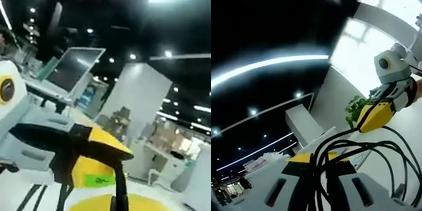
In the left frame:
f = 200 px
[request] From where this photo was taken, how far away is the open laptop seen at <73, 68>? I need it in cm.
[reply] 88.9 cm
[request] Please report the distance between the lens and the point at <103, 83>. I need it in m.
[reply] 6.015 m
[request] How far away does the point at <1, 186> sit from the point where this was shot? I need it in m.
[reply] 0.316 m
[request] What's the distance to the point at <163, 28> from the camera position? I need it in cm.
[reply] 368.2 cm
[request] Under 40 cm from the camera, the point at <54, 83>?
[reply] no
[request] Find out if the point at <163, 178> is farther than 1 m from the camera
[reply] yes
